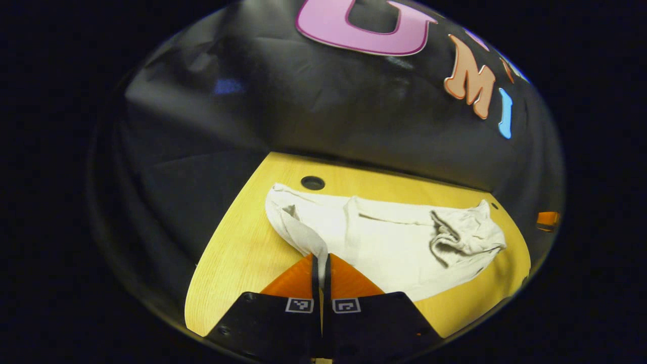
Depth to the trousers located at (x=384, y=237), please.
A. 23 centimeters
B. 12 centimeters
A
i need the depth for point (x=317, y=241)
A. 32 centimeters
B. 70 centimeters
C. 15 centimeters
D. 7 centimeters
C
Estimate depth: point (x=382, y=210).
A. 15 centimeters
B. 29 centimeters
B
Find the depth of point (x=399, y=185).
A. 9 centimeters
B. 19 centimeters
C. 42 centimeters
C
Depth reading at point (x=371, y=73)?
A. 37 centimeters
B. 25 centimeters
B
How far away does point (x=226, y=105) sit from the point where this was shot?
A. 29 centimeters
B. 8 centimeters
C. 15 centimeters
A
